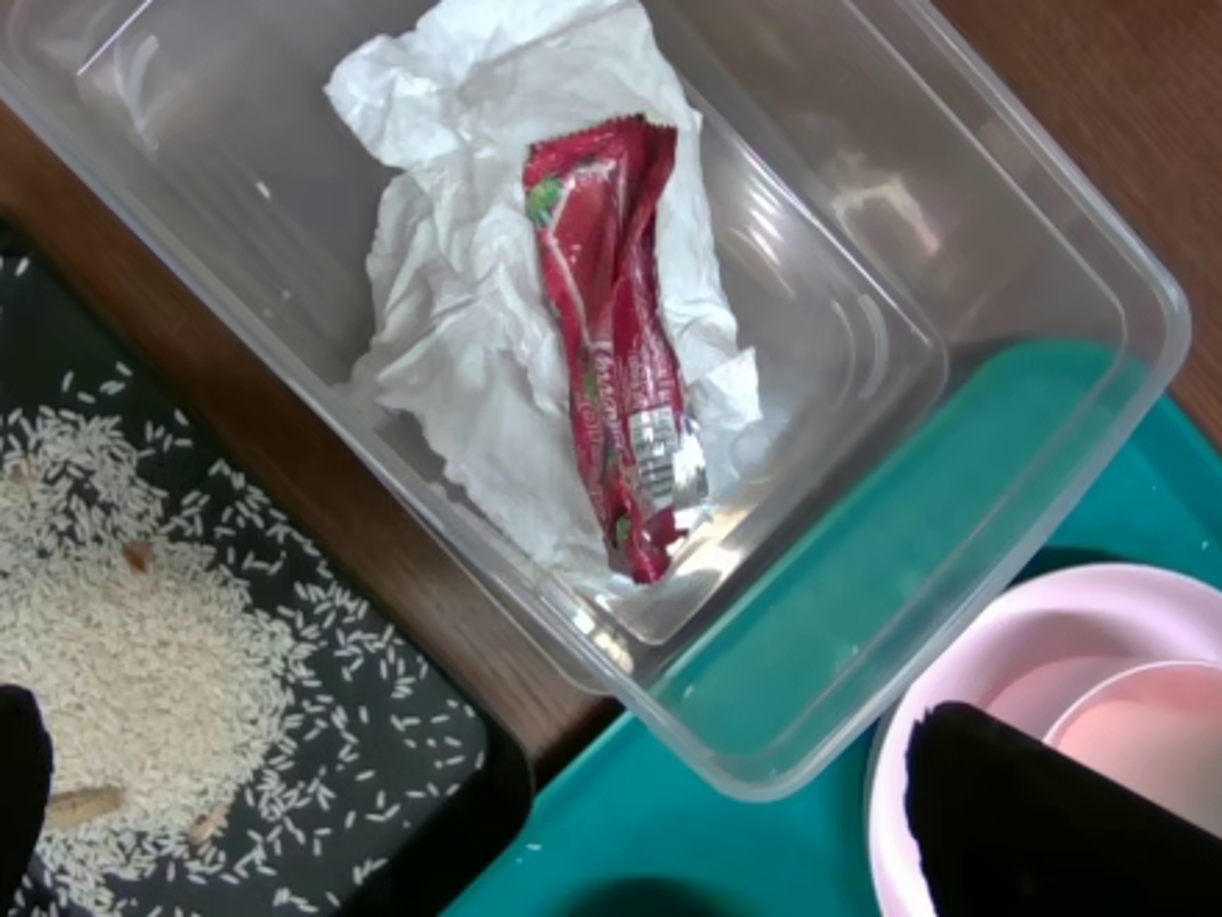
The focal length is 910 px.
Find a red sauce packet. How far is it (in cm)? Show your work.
Position in the image: (601, 168)
Edge pixels: (598, 125), (630, 574)
Size in the image = sqrt((630 - 598)^2 + (574 - 125)^2) = 450 px
Physical size: about 13.6 cm
Depth = focal length * physical size / size in the image = 910 * 13.6 / 450 = 27.5 cm
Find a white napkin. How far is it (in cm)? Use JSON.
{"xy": [526, 59], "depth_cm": 29.1}
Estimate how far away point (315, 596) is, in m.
0.320
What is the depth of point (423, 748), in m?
0.325
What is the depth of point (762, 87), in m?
0.319
